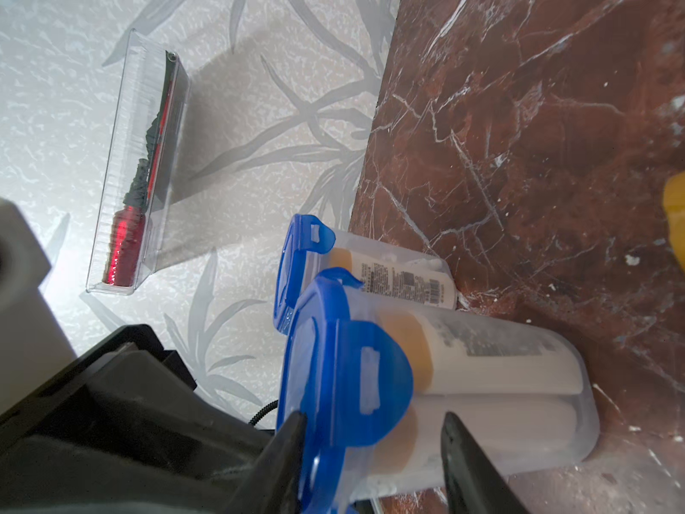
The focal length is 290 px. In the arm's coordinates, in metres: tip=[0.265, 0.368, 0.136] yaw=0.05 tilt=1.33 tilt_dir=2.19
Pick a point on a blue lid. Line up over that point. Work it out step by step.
Blue lid: at (346, 368)
Spot straight below the gripper: (545, 425)
Error right in the picture ≈ 0.009 m (measured in the arm's xy plane; from this camera angle, the point appears left of the landing spot)
Error up in the picture ≈ 0.014 m
Picture right, in the arm's axes = (cos(yaw), sin(yaw)) = (cos(0.05), sin(0.05)) = (0.999, 0.050)
Picture up, in the arm's axes = (-sin(yaw), cos(yaw)) = (-0.050, 0.999)
Move = error right × picture right + error up × picture up = 0.009 × (0.999, 0.050) + 0.014 × (-0.050, 0.999) = (0.008, 0.014) m
Target = tip + move = (0.265, 0.368) + (0.008, 0.014) = (0.273, 0.382) m
Distance to move = √(0.008² + 0.014²) = 0.016 m
Lined up before the move (within 0.02 m)? 0.016 < 0.02, so yes
